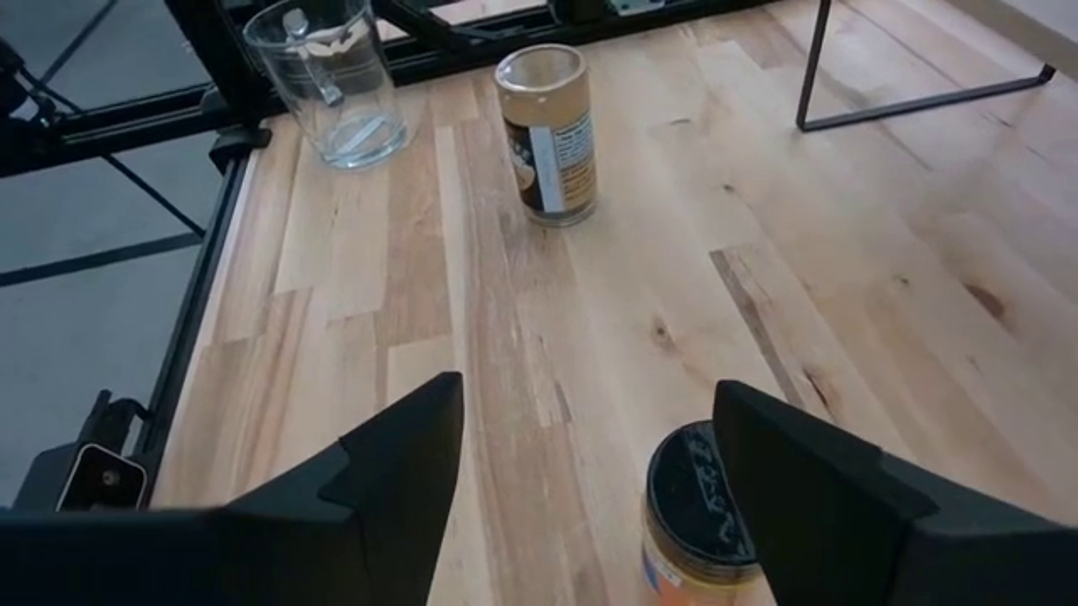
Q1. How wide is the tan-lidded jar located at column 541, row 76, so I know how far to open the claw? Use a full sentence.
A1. Width-wise, the tan-lidded jar located at column 541, row 76 comes in at 5.5 centimeters.

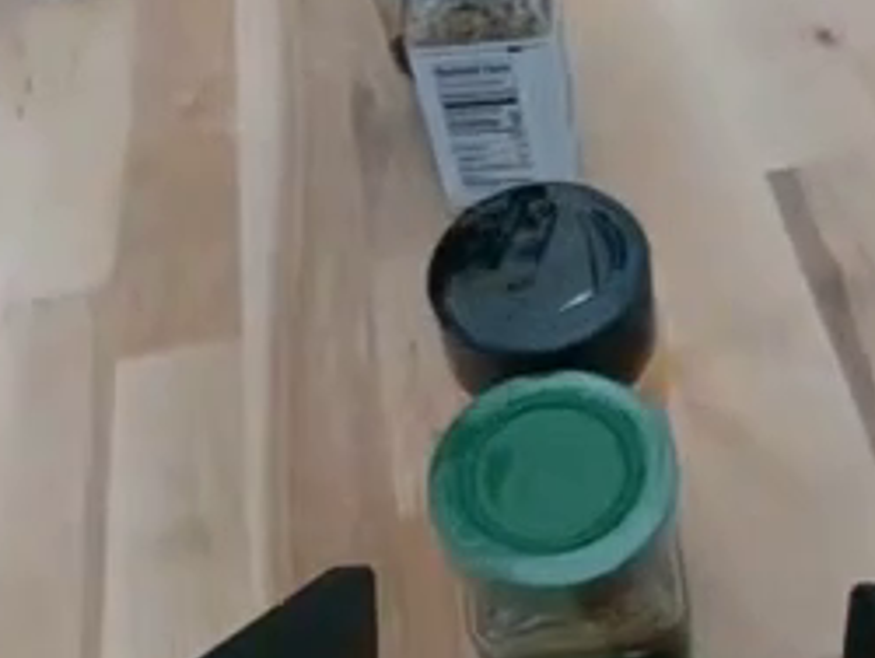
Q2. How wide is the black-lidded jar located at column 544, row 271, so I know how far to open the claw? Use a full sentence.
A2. Width-wise, the black-lidded jar located at column 544, row 271 comes in at 4.4 centimeters.

